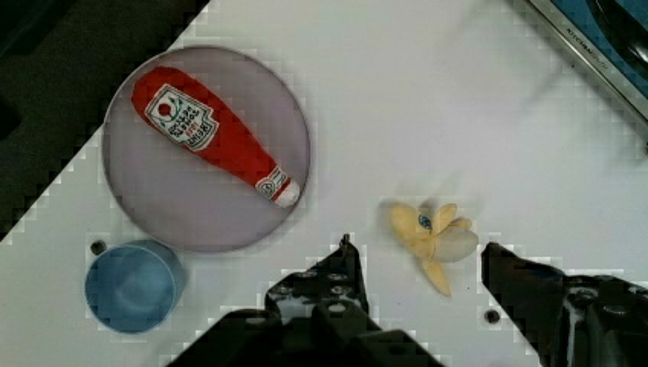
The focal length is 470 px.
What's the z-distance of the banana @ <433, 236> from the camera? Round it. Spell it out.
fifty-eight centimetres
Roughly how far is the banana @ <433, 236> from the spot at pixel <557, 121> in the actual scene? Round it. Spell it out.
twenty-one centimetres
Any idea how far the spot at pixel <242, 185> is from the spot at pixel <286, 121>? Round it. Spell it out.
ten centimetres
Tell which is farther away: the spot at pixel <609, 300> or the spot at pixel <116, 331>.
the spot at pixel <116, 331>
